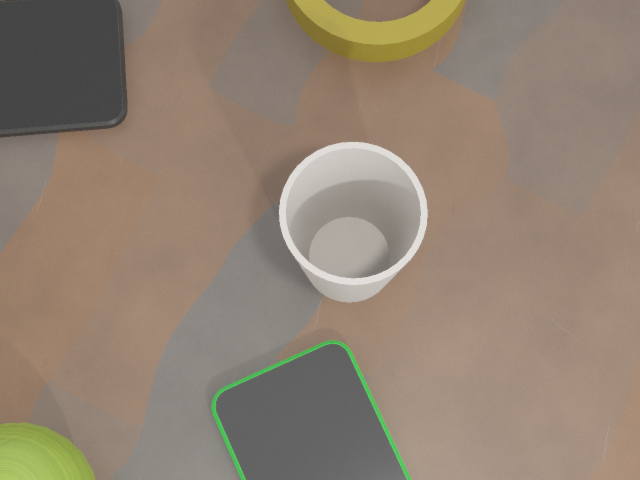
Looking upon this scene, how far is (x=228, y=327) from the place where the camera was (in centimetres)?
69.1

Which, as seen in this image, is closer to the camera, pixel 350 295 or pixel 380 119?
pixel 350 295

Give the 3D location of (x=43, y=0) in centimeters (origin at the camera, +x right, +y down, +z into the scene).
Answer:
(-14.7, -12.7, 72.6)

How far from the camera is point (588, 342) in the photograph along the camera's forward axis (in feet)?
2.260

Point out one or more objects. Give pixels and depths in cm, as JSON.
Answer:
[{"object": "cup", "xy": [352, 218], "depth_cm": 70.1}]

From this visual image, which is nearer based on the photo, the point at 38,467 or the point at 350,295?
the point at 38,467

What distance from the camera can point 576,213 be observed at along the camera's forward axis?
706 millimetres

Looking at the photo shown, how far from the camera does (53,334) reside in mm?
690

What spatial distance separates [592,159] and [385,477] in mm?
198

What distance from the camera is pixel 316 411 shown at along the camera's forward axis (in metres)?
0.672

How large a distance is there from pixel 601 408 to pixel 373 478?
0.120 m

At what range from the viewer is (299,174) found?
0.621 meters

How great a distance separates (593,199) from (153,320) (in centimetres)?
23.4

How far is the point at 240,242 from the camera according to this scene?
702 millimetres

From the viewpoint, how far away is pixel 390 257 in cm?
69.2

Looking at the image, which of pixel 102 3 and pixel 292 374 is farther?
pixel 102 3

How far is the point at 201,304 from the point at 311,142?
103 millimetres

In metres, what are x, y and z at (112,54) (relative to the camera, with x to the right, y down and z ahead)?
(-0.109, -0.097, 0.718)
